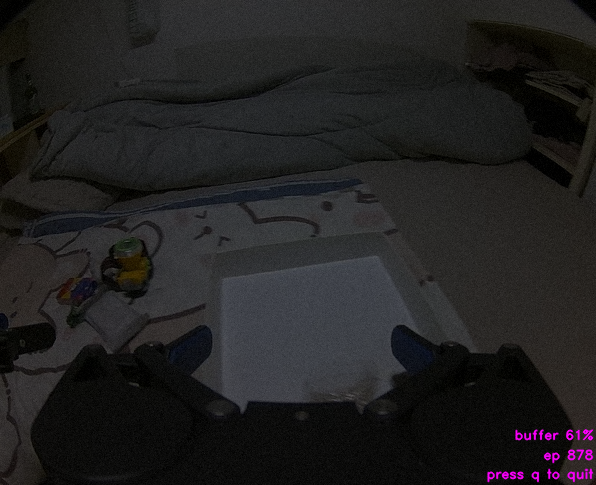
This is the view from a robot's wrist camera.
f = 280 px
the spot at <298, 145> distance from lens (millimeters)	706
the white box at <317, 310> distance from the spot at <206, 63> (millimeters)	1131
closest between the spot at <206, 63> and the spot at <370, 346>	spot at <370, 346>
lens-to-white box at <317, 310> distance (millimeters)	386
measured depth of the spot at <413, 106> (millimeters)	767
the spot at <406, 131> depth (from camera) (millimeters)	734
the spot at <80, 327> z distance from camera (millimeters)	348
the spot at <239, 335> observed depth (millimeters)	356
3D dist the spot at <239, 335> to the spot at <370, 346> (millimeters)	174
